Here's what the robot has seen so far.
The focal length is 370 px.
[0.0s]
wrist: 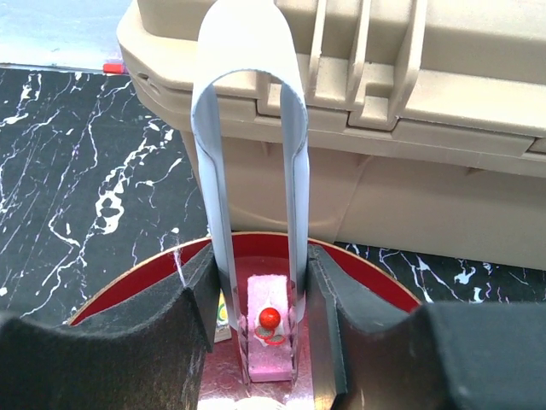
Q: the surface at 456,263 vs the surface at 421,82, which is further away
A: the surface at 456,263
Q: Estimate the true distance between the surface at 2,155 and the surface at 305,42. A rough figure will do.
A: 34 centimeters
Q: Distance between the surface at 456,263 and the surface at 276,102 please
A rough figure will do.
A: 24 centimeters
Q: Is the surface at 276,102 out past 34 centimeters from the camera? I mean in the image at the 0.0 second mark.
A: no
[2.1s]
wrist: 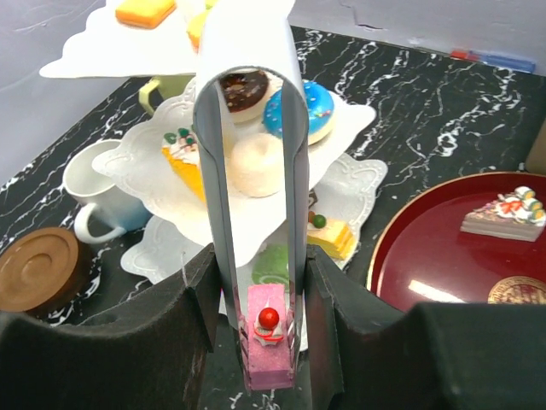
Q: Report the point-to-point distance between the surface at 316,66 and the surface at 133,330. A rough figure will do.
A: 62 centimeters
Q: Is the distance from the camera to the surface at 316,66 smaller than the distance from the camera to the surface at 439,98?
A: no
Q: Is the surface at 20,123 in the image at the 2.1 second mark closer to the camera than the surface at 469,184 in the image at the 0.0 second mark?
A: no
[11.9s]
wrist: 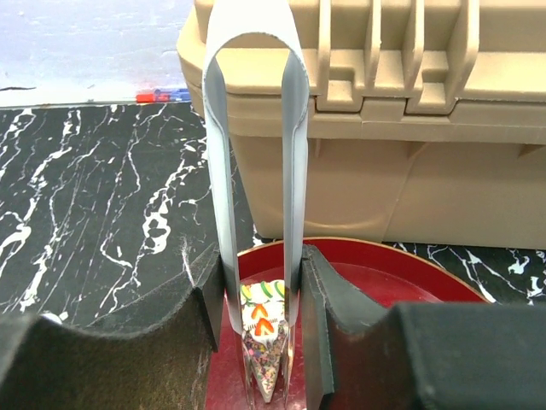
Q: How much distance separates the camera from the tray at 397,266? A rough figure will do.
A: 29 centimeters
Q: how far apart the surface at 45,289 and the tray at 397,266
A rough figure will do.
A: 29 centimeters
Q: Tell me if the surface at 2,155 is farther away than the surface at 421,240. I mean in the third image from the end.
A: yes
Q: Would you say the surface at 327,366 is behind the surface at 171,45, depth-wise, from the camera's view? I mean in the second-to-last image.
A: no
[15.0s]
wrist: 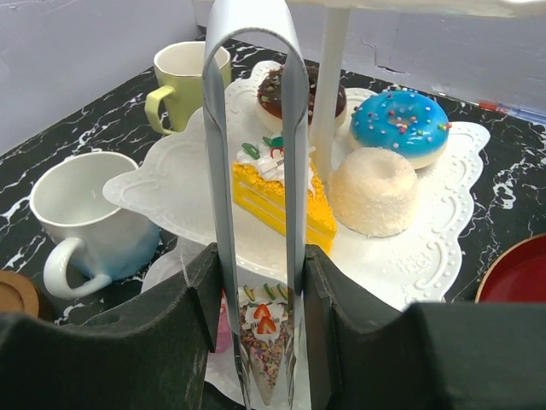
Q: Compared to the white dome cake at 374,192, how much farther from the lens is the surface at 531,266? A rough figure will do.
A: 14 centimeters
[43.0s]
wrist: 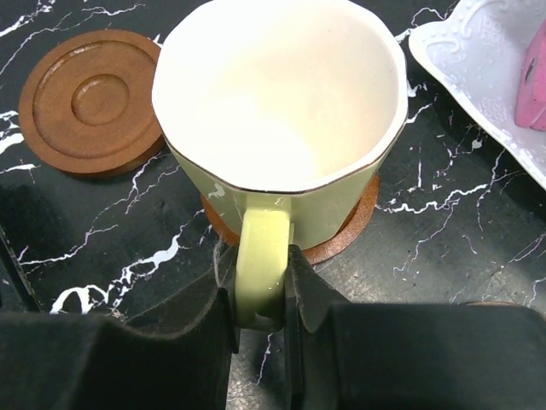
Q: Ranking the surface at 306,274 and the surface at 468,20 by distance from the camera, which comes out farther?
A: the surface at 468,20
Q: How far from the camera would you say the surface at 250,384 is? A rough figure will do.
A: 21 centimeters
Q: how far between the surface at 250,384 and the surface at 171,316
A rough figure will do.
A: 15 centimeters
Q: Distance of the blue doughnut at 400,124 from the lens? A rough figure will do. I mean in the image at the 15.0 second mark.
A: 24 centimeters
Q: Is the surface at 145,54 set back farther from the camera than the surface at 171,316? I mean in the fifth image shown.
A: yes
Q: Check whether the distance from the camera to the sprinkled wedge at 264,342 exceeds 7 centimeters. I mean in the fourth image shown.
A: yes
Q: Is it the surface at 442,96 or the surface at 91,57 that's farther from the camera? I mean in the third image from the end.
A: the surface at 91,57
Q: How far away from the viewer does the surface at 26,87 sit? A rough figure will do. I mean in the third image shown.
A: 46 centimeters
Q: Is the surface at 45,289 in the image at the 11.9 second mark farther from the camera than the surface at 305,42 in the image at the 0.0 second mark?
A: yes
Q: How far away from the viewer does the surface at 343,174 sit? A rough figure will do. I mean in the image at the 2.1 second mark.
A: 46 centimeters
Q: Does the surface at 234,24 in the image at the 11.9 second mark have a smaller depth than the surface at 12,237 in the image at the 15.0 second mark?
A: yes
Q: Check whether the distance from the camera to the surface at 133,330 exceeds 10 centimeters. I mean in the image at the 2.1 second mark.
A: no
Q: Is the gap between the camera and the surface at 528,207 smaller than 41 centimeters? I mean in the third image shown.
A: yes
